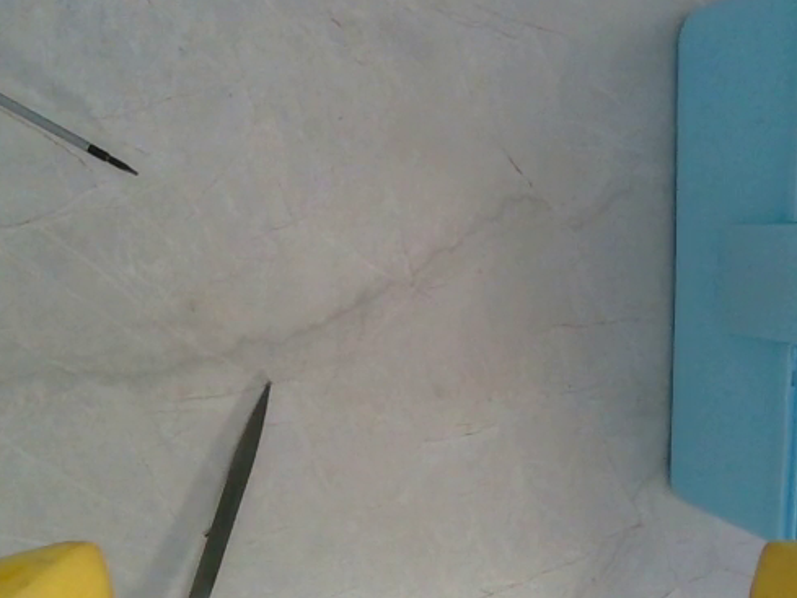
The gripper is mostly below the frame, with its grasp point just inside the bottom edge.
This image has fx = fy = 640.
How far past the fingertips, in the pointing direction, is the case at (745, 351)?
About 186 mm.
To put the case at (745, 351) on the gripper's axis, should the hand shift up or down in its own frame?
Down.
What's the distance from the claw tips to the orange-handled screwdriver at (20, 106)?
About 180 mm.
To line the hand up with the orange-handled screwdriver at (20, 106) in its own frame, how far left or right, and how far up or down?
Left by 118 mm, then up by 52 mm.
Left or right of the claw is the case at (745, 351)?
Right.
